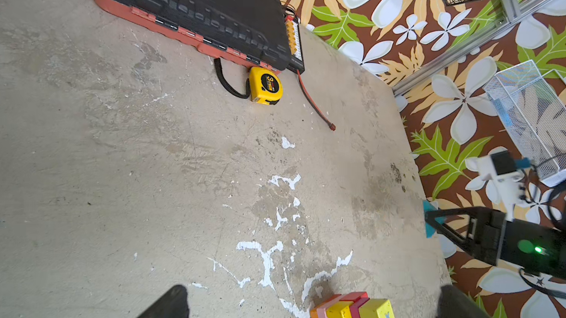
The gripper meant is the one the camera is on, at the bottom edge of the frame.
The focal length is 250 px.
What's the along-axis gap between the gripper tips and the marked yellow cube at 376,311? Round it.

~5 inches

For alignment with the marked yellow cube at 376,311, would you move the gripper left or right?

right

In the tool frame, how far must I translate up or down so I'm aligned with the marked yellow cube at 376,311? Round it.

down: 8 inches

